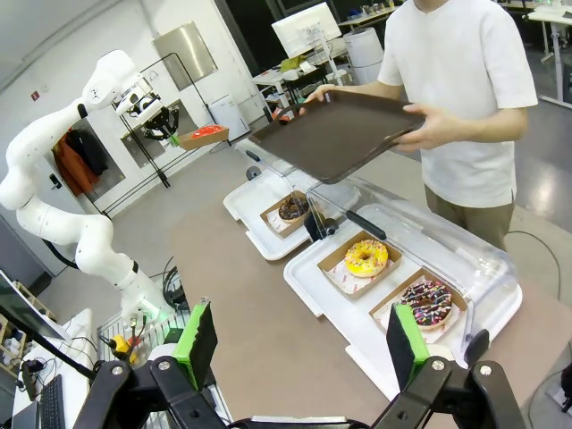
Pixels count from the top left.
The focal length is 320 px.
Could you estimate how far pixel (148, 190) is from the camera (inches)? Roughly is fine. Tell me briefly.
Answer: Pixel (148, 190) sits 166in from the camera.
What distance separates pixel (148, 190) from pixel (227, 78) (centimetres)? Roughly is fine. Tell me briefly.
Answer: A straight line from pixel (148, 190) to pixel (227, 78) would be 191cm long.
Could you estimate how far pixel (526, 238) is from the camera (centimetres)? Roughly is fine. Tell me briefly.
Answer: The distance from the camera to pixel (526, 238) is 144cm.
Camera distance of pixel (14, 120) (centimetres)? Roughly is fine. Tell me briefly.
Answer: Relative to the camera, pixel (14, 120) sits at a depth of 298cm.
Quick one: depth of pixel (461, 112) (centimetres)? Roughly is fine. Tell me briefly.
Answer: The distance from the camera to pixel (461, 112) is 61cm.
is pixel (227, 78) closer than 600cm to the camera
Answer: Yes.
